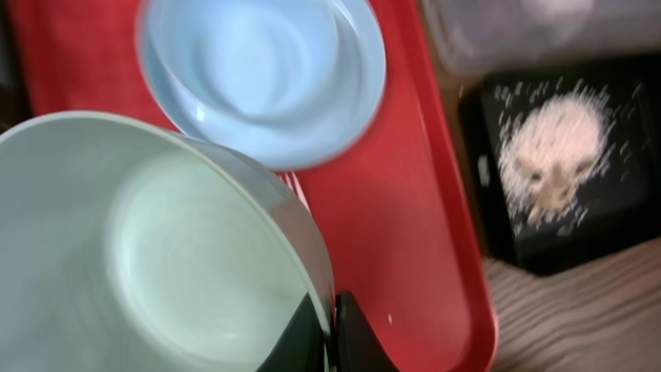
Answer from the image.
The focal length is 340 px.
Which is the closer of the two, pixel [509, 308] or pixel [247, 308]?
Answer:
pixel [247, 308]
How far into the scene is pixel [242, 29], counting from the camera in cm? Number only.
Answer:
27.1
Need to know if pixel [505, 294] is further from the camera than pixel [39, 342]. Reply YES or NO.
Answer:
YES.
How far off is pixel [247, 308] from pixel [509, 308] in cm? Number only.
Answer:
28.3
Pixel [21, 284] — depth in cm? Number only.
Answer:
11.1
